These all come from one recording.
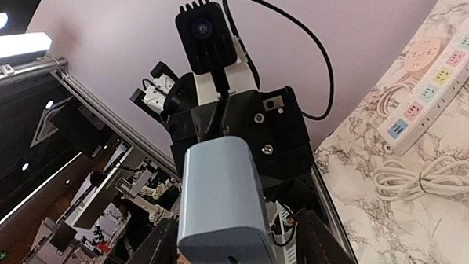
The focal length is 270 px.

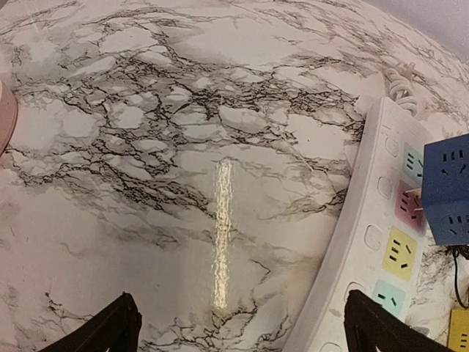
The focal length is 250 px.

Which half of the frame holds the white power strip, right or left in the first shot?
Right
